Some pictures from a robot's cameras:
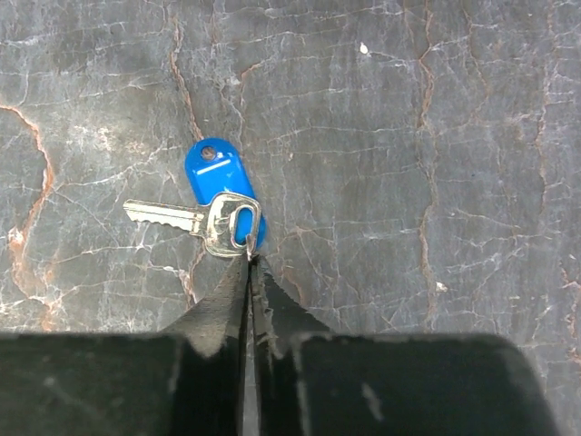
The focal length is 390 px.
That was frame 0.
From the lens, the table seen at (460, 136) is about 18 cm away.
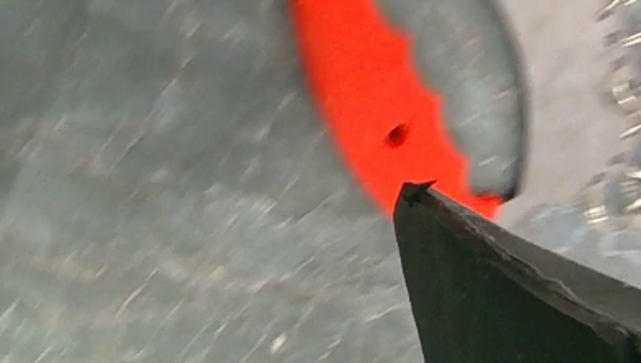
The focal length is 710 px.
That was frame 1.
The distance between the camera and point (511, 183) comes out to 23 cm.
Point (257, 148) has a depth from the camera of 18 cm.
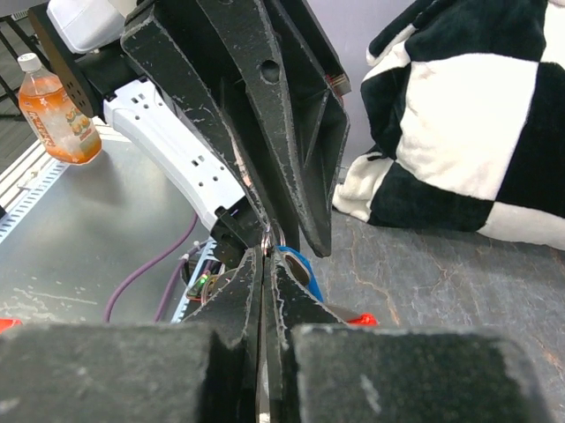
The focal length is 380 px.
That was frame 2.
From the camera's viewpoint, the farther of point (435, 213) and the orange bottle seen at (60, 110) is the orange bottle seen at (60, 110).
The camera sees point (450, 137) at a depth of 46 cm.
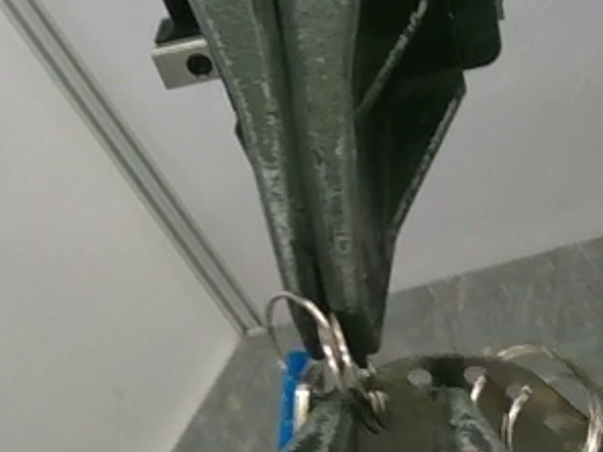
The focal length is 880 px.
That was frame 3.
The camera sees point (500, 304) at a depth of 86 cm.
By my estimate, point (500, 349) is 80 cm from the camera.
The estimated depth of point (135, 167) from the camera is 108 cm.
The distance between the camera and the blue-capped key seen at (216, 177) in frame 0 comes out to 15 cm.
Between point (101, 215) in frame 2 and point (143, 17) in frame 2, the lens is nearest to point (143, 17) in frame 2.
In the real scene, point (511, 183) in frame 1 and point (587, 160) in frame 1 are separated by 3 cm, point to point.
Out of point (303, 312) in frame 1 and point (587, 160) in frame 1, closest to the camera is point (303, 312) in frame 1.
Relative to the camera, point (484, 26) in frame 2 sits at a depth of 42 cm.
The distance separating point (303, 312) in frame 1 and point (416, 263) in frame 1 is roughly 8 cm.
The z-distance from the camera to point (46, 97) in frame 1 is 14 cm.
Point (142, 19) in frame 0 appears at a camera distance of 16 cm.
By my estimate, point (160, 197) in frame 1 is 17 cm from the camera.
